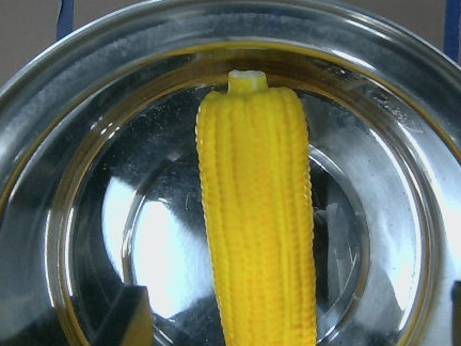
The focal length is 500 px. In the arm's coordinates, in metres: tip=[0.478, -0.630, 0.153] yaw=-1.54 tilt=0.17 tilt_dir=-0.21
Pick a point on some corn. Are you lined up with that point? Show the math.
Corn: pixel (253, 143)
Going straight down, the gripper lands at: (285, 255)
Error right in the image ~ -0.012 m
Error up in the image ~ 0.049 m
Image right, in the arm's axes = (cos(yaw), sin(yaw)) = (cos(-1.54), sin(-1.54)) = (0.031, -1.000)
Image up, in the arm's axes = (-sin(yaw), cos(yaw)) = (1.000, 0.031)
Move = error right * image right + error up * image up = -0.012 * (0.031, -1.000) + 0.049 * (1.000, 0.031) = (0.049, 0.014) m
Goal = tip + move = (0.478, -0.630) + (0.049, 0.014) = (0.527, -0.616) m
Distance to move = sqrt(0.049**2 + 0.014**2) = 0.051 m
Lined up (within 0.02 m)? 0.051 >= 0.02, so no
